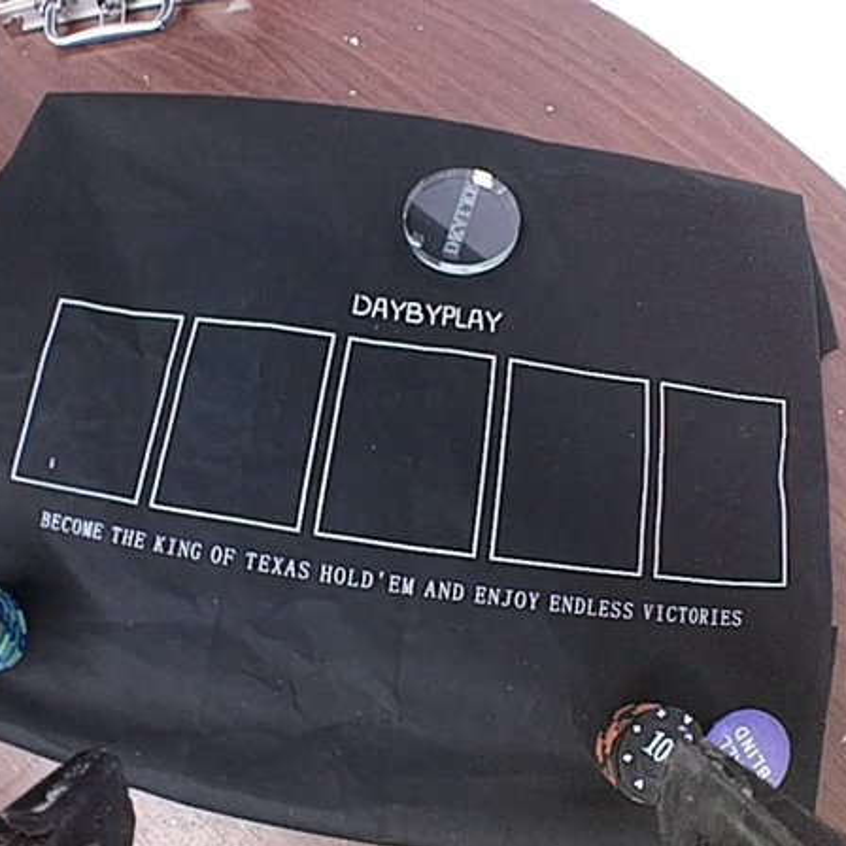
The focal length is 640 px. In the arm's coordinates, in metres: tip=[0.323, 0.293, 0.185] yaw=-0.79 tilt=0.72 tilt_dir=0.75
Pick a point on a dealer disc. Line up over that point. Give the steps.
Dealer disc: pixel (459, 212)
Going straight down, the gripper lands at: (383, 703)
Error right in the image ≈ 0.042 m
Error up in the image ≈ 0.234 m
Image right, in the arm's axes = (cos(yaw), sin(yaw)) = (cos(-0.79), sin(-0.79)) = (0.704, -0.710)
Image up, in the arm's axes = (-sin(yaw), cos(yaw)) = (0.710, 0.704)
Move = error right · image right + error up · image up = 0.042 · (0.704, -0.710) + 0.234 · (0.710, 0.704) = (0.196, 0.135) m
New position = tip + move = (0.323, 0.293) + (0.196, 0.135) = (0.519, 0.428) m
Distance to move = √(0.196² + 0.135²) = 0.238 m
Lined up to begin with (within 0.02 m)? 0.238 ≥ 0.02, so no
